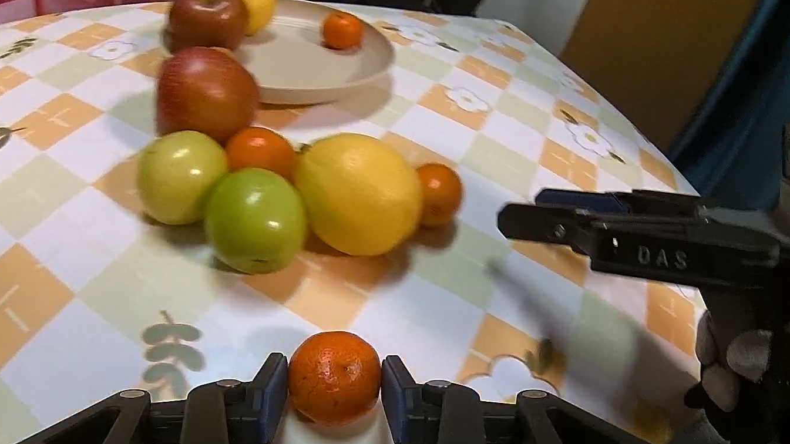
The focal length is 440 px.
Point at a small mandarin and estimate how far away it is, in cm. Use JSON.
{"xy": [335, 376], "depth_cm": 14.0}
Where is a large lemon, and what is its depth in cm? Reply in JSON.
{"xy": [359, 202], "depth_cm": 18.9}
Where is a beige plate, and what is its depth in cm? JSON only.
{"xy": [318, 67], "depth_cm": 34.3}
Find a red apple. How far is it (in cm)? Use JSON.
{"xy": [206, 93], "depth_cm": 20.6}
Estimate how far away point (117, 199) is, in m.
0.222
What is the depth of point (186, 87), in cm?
20.3
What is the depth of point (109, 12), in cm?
38.4
